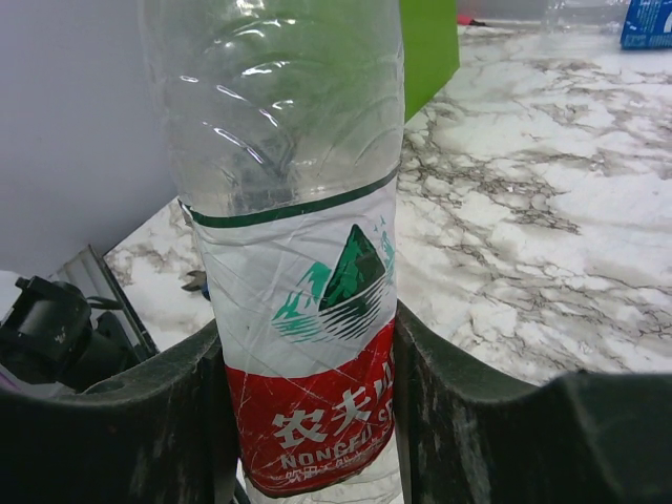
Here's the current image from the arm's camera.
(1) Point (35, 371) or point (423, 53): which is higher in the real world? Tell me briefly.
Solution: It's point (35, 371).
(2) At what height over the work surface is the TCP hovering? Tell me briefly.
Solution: The tips are 22.8 cm up.
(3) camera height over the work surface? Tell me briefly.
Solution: It's 34.5 cm up.
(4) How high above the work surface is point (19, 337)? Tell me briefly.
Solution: Its height is 13.5 cm.
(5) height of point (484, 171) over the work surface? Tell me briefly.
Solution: Its height is 0.0 cm.
